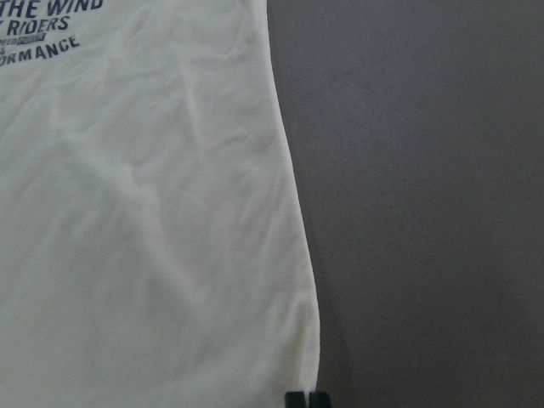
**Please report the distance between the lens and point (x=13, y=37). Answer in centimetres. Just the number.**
25.3

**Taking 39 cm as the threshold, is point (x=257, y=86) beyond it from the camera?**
no

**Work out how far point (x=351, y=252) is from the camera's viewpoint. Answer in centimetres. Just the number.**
18.8

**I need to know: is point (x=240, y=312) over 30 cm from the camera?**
no

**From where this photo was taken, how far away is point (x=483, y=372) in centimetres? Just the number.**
16.4

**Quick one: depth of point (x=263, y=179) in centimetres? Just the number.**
20.4

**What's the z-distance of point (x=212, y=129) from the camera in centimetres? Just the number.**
21.8

